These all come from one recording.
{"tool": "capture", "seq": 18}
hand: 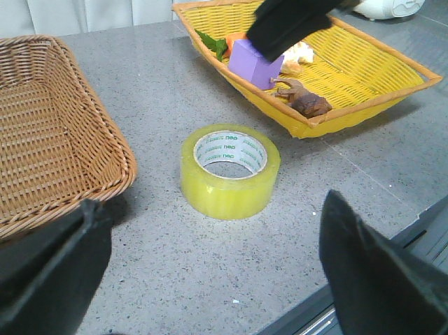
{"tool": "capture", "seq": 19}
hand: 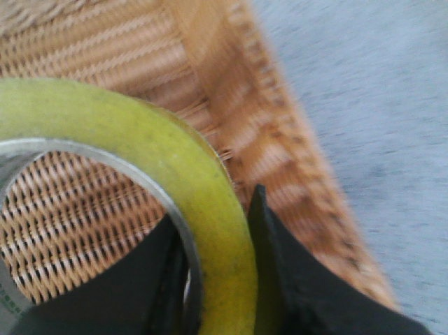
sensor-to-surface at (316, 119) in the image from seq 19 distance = 245 mm
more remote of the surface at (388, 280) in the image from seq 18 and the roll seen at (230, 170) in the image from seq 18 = the roll seen at (230, 170) in the image from seq 18
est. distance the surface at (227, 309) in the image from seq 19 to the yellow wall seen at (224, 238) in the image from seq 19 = 19 mm
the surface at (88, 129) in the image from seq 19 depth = 81 mm
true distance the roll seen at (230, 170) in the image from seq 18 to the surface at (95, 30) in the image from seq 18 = 467 mm
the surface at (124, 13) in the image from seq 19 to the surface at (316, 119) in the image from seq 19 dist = 155 mm
